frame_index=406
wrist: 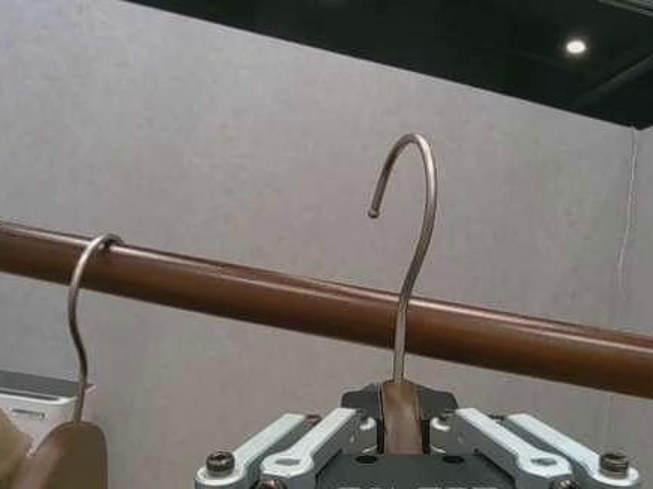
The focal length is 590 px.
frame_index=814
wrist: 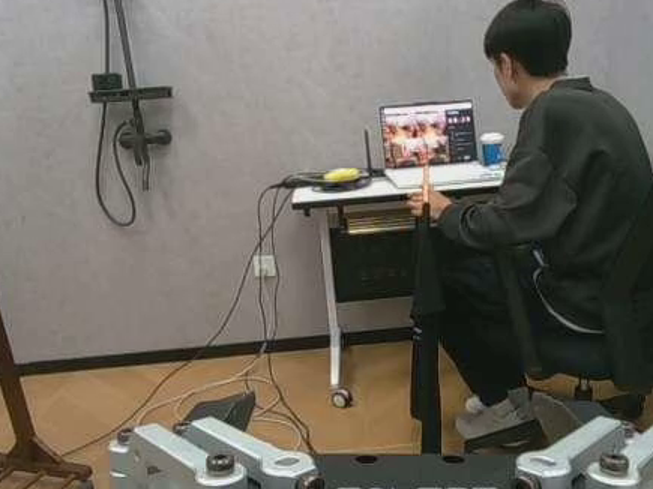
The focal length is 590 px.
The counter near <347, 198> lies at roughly 1.89 m from the camera.
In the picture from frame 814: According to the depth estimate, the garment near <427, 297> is 1.41 m from the camera.
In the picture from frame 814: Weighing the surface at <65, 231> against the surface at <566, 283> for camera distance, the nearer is the surface at <566, 283>.
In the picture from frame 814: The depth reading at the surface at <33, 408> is 2.29 m.
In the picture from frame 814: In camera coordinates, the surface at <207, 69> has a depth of 2.30 m.
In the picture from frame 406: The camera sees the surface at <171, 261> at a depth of 0.26 m.
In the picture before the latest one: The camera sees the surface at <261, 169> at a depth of 1.81 m.
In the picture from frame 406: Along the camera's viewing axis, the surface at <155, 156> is 1.77 m out.
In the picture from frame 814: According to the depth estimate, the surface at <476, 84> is 2.31 m from the camera.
